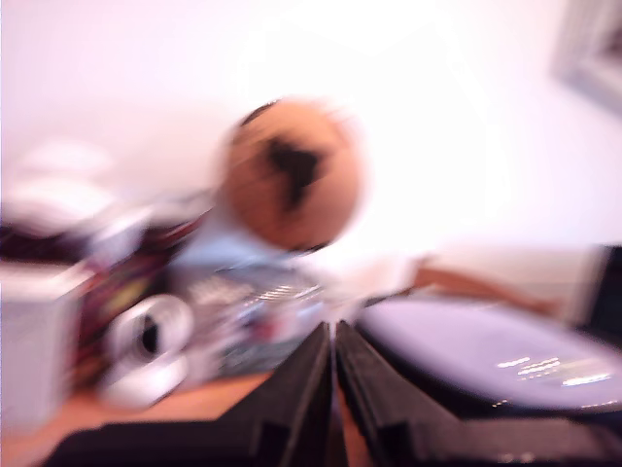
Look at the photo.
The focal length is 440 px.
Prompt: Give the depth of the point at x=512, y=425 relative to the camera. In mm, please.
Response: 56 millimetres.

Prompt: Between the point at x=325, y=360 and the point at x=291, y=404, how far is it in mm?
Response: 24 millimetres.

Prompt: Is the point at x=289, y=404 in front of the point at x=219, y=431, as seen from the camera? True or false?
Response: False.

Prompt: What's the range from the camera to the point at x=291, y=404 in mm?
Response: 84 millimetres.

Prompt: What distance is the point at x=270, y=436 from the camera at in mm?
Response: 61 millimetres.

